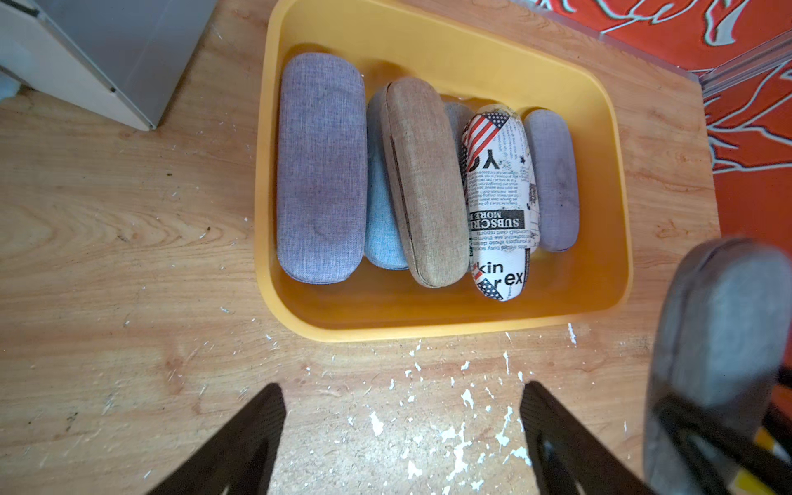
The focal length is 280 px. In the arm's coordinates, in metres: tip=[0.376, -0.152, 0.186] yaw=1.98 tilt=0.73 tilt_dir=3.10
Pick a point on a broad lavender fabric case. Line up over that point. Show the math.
Broad lavender fabric case: pixel (321, 171)
Going straight down, the gripper lands at: (332, 333)
Offset right in the picture ≈ -0.021 m
Offset up in the picture ≈ 0.113 m
Picture right, in the arm's axes = (cos(yaw), sin(yaw)) = (cos(1.98), sin(1.98)) = (-0.398, 0.917)
Picture up, in the arm's axes = (-sin(yaw), cos(yaw)) = (-0.917, -0.398)
Move = offset right * picture right + offset up * picture up = -0.021 * (-0.398, 0.917) + 0.113 * (-0.917, -0.398) = (-0.095, -0.064) m
Goal = tip + move = (0.376, -0.152) + (-0.095, -0.064) = (0.281, -0.216) m
Distance to move = sqrt((-0.095)^2 + (-0.064)^2) = 0.115 m
Lined up before the move (within 0.02 m)? 0.115 >= 0.02, so no
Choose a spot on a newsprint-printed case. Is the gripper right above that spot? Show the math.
Newsprint-printed case: pixel (499, 201)
Going straight down, the gripper lands at: (332, 333)
Offset right in the picture ≈ 0.129 m
Offset up in the picture ≈ 0.106 m
Picture right, in the arm's axes = (cos(yaw), sin(yaw)) = (cos(1.98), sin(1.98)) = (-0.398, 0.917)
Picture up, in the arm's axes = (-sin(yaw), cos(yaw)) = (-0.917, -0.398)
Move = offset right * picture right + offset up * picture up = 0.129 * (-0.398, 0.917) + 0.106 * (-0.917, -0.398) = (-0.149, 0.076) m
Goal = tip + move = (0.376, -0.152) + (-0.149, 0.076) = (0.227, -0.076) m
Distance to move = sqrt((-0.149)^2 + 0.076^2) = 0.167 m
Lined up (within 0.02 m)? 0.167 >= 0.02, so no
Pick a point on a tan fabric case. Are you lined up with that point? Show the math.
Tan fabric case: pixel (428, 184)
Going straight down, the gripper lands at: (332, 333)
Offset right in the picture ≈ 0.057 m
Offset up in the picture ≈ 0.109 m
Picture right, in the arm's axes = (cos(yaw), sin(yaw)) = (cos(1.98), sin(1.98)) = (-0.398, 0.917)
Picture up, in the arm's axes = (-sin(yaw), cos(yaw)) = (-0.917, -0.398)
Move = offset right * picture right + offset up * picture up = 0.057 * (-0.398, 0.917) + 0.109 * (-0.917, -0.398) = (-0.123, 0.009) m
Goal = tip + move = (0.376, -0.152) + (-0.123, 0.009) = (0.253, -0.143) m
Distance to move = sqrt((-0.123)^2 + 0.009^2) = 0.123 m
Lined up (within 0.02 m)? 0.123 >= 0.02, so no
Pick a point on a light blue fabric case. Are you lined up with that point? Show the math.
Light blue fabric case: pixel (380, 227)
Going straight down, the gripper lands at: (332, 333)
Offset right in the picture ≈ 0.031 m
Offset up in the picture ≈ 0.084 m
Picture right, in the arm's axes = (cos(yaw), sin(yaw)) = (cos(1.98), sin(1.98)) = (-0.398, 0.917)
Picture up, in the arm's axes = (-sin(yaw), cos(yaw)) = (-0.917, -0.398)
Move = offset right * picture right + offset up * picture up = 0.031 * (-0.398, 0.917) + 0.084 * (-0.917, -0.398) = (-0.089, -0.005) m
Goal = tip + move = (0.376, -0.152) + (-0.089, -0.005) = (0.287, -0.157) m
Distance to move = sqrt((-0.089)^2 + (-0.005)^2) = 0.089 m
Lined up (within 0.02 m)? 0.089 >= 0.02, so no
